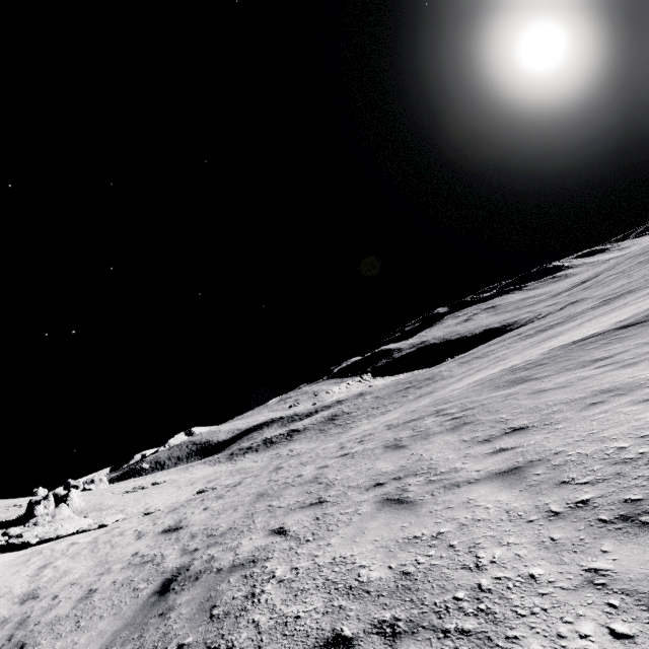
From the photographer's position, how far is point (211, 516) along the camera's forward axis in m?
9.21

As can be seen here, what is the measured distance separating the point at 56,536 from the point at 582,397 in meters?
18.8

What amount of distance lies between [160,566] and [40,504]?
42.4 metres

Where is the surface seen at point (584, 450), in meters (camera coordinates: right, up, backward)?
(3.00, -1.46, -3.75)

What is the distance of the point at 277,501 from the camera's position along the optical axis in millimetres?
8016

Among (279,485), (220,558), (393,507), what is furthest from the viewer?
(279,485)

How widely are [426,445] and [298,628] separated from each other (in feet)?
18.6

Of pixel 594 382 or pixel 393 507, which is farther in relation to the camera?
pixel 594 382

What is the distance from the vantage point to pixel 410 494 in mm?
4984

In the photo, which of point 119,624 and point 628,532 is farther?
point 119,624

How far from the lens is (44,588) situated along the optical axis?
777 cm

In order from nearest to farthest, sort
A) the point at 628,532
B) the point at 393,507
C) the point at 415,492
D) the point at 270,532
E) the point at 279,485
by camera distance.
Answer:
the point at 628,532
the point at 393,507
the point at 415,492
the point at 270,532
the point at 279,485

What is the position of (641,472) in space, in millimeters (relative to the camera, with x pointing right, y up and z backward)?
(2731, -1272, -2797)

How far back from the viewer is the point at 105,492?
50.2 meters

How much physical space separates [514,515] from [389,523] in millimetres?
1583

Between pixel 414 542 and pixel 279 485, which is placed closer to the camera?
pixel 414 542

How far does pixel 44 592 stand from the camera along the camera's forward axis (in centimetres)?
753

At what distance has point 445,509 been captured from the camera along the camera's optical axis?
3879 millimetres

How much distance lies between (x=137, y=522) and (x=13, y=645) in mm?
9094

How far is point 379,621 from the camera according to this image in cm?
234

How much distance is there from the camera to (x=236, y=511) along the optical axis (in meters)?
8.64

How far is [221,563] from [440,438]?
523 centimetres

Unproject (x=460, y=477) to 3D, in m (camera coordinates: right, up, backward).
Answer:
(2.04, -2.29, -4.86)
